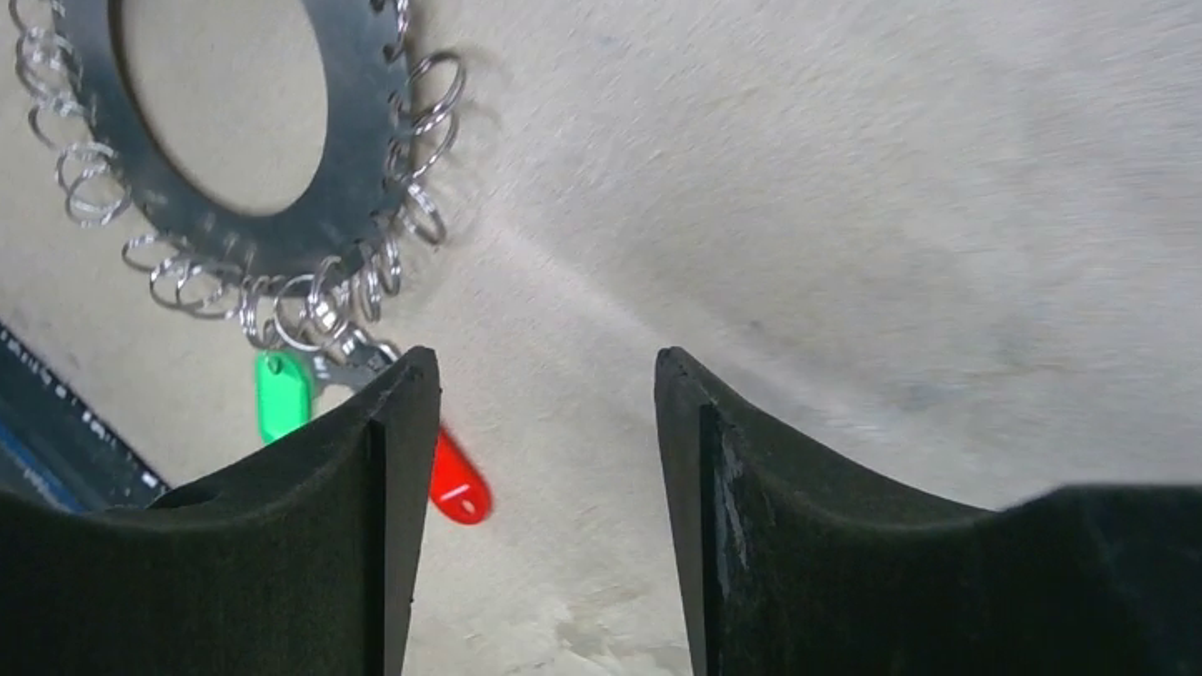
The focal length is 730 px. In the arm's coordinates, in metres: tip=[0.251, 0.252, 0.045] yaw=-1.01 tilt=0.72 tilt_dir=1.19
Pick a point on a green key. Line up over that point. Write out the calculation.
Green key: at (283, 380)
Where the gripper would land: (612, 309)
Error right in the image ~ -0.114 m
Error up in the image ~ -0.043 m
Image right, in the arm's axes = (cos(yaw), sin(yaw)) = (cos(-1.01), sin(-1.01)) = (0.532, -0.847)
Image up, in the arm's axes = (-sin(yaw), cos(yaw)) = (0.847, 0.532)
Move = error right * image right + error up * image up = -0.114 * (0.532, -0.847) + (-0.043) * (0.847, 0.532) = (-0.097, 0.074) m
Target = tip + move = (0.251, 0.252) + (-0.097, 0.074) = (0.154, 0.326) m
Length of the move = sqrt((-0.097)**2 + 0.074**2) = 0.122 m
Lined up already (within 0.02 m)? 0.122 >= 0.02, so no
